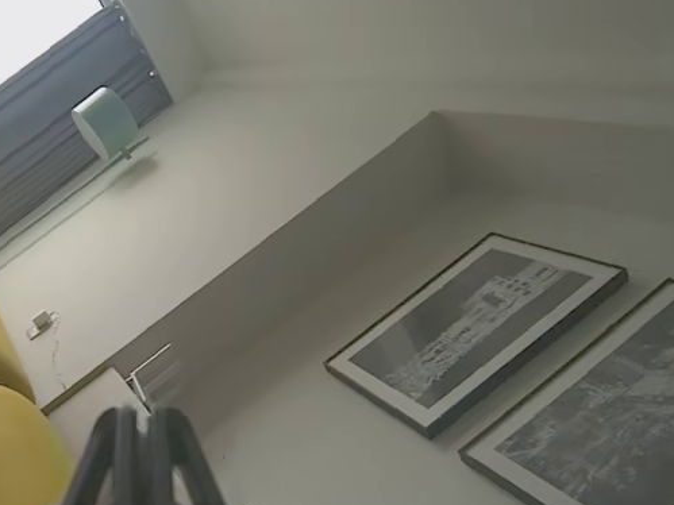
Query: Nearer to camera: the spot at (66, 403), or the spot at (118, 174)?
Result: The spot at (66, 403).
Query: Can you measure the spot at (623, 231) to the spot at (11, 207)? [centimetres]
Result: 284 centimeters.
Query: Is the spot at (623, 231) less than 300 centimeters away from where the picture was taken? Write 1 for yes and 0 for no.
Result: 1
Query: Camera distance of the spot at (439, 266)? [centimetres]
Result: 209 centimeters.
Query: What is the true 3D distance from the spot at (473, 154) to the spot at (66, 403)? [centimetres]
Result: 145 centimeters.
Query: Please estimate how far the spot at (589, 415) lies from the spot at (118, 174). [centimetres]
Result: 250 centimeters.
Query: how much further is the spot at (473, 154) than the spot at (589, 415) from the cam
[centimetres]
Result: 85 centimeters.
